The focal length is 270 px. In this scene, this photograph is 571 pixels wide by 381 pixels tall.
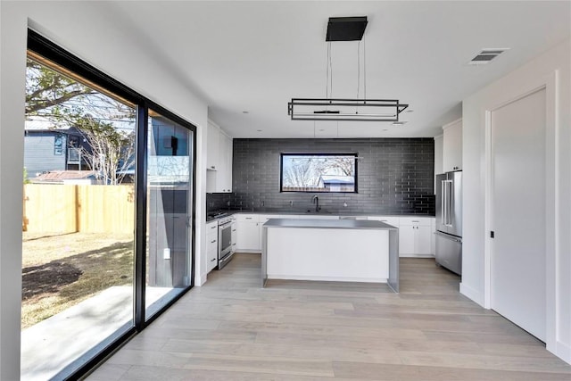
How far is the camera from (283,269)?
3.96m

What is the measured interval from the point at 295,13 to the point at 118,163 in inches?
72.9

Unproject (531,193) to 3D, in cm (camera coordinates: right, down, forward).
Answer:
(235, 3, 259)

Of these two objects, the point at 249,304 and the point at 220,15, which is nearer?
the point at 220,15

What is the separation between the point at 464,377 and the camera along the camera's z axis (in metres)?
1.93

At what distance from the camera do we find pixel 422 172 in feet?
19.6

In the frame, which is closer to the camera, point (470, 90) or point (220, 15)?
point (220, 15)

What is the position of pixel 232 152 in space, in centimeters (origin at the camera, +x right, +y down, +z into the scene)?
(-123, -89, 630)

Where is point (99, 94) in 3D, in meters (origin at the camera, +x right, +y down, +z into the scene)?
(-1.43, -0.74, 2.09)

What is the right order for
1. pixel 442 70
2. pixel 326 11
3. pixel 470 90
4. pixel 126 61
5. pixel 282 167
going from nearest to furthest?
1. pixel 326 11
2. pixel 126 61
3. pixel 442 70
4. pixel 470 90
5. pixel 282 167

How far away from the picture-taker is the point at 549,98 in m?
2.33

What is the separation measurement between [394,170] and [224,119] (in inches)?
150

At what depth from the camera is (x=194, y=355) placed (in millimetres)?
2176

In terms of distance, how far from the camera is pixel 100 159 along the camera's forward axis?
214 cm

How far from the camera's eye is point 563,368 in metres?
2.07

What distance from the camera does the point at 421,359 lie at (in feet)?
7.06

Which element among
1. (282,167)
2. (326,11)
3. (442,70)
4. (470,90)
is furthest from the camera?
(282,167)

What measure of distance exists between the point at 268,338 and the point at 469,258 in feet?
9.03

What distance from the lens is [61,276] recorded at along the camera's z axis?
5.85 feet

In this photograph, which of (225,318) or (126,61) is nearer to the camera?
(126,61)

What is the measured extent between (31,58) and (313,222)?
10.9ft

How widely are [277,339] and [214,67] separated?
266 centimetres

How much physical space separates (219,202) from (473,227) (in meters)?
4.48
